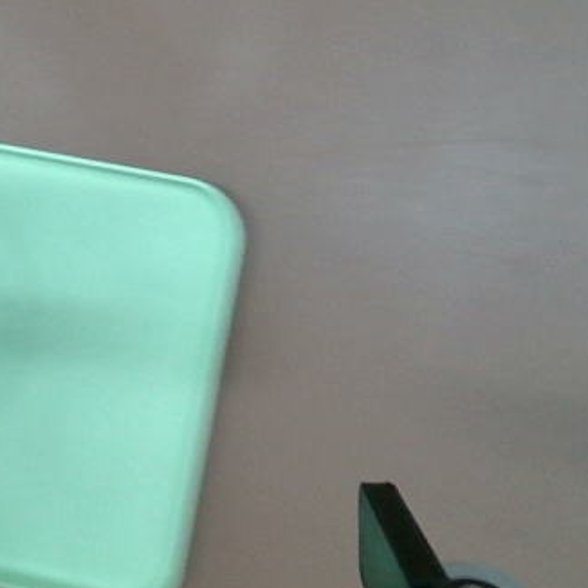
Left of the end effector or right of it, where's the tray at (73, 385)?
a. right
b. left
b. left

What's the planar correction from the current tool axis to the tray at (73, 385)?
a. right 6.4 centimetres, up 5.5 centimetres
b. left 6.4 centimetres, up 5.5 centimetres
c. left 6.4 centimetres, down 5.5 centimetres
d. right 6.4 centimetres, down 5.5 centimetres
c. left 6.4 centimetres, down 5.5 centimetres

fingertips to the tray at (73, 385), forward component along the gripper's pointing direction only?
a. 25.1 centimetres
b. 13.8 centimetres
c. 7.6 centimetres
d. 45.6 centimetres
a. 25.1 centimetres

